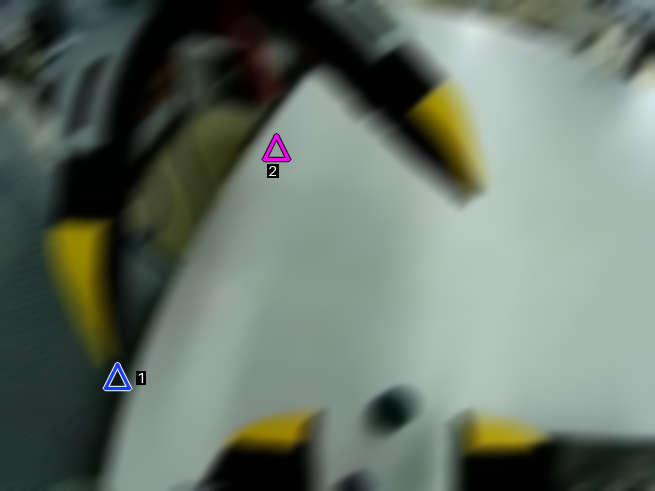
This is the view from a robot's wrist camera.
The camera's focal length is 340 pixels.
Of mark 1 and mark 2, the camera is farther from mark 2.
